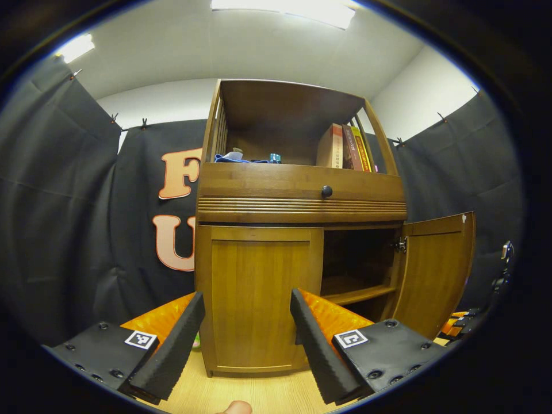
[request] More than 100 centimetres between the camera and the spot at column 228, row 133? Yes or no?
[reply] No.
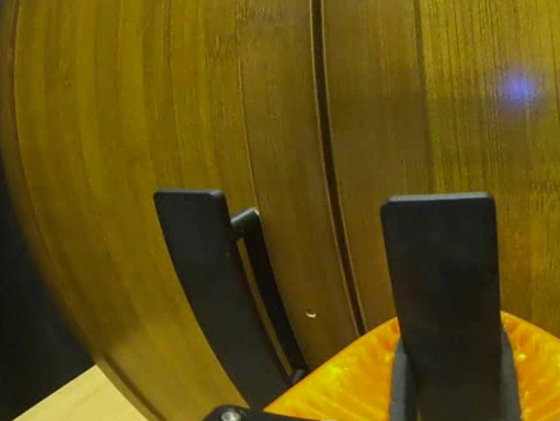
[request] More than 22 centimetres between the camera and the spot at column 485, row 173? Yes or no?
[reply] No.
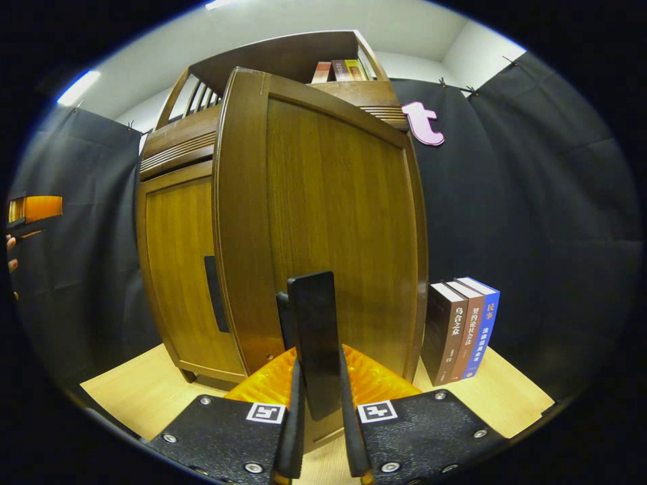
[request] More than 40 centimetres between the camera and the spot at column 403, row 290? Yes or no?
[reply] No.
